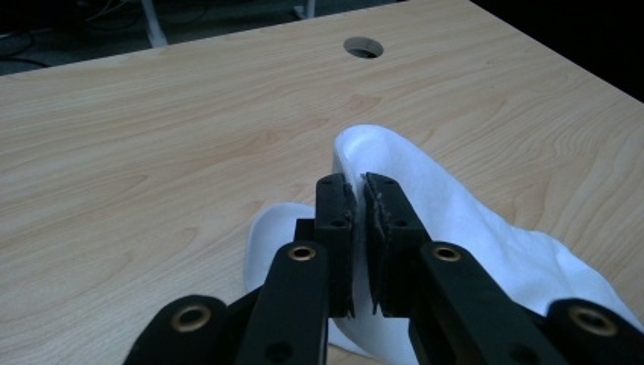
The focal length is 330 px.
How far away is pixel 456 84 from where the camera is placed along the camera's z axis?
375 mm

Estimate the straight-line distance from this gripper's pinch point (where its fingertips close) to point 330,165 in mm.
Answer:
168

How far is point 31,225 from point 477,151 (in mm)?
358

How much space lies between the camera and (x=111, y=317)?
19.1 centimetres

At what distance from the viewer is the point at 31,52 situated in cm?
125.9

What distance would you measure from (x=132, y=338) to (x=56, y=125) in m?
0.200

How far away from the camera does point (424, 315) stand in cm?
7.2

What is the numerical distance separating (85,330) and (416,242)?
0.202m

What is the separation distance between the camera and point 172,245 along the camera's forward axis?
222mm

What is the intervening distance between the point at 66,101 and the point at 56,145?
0.183ft

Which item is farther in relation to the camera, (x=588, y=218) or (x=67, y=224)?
(x=588, y=218)

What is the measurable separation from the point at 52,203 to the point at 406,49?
1.279ft

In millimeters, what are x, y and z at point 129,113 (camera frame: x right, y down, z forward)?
(-172, -62, 293)

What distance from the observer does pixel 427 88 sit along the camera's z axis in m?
0.363

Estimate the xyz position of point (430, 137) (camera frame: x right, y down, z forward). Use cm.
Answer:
(10.3, -4.3, 31.5)

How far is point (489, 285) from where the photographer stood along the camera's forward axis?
0.202 ft

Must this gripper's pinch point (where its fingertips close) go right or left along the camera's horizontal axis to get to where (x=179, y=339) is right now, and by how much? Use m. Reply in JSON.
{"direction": "left", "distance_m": 0.033}

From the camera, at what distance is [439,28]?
45.5 cm

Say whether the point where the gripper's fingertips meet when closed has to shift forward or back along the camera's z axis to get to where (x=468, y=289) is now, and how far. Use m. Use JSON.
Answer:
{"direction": "back", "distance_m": 0.053}

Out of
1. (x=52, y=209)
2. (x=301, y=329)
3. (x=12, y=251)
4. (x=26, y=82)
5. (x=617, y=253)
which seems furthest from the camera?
(x=26, y=82)

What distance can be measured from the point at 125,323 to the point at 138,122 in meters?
0.172

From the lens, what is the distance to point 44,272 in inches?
7.95

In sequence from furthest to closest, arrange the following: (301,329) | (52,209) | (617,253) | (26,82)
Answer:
(26,82) → (617,253) → (52,209) → (301,329)

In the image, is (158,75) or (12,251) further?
(158,75)

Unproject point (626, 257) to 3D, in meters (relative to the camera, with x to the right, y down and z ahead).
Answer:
(0.234, 0.058, 0.252)

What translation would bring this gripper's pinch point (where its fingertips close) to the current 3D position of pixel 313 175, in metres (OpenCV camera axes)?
(-0.017, -0.013, 0.158)

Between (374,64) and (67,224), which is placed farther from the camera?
(374,64)
